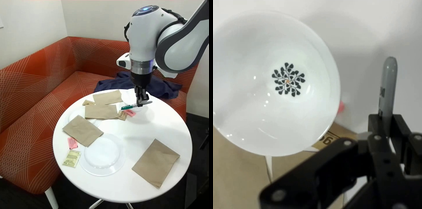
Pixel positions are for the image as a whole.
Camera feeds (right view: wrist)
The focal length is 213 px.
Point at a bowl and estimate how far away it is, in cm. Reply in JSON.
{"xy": [254, 116], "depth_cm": 25.7}
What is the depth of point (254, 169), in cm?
30.8
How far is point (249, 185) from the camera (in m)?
0.315
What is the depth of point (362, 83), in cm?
27.4
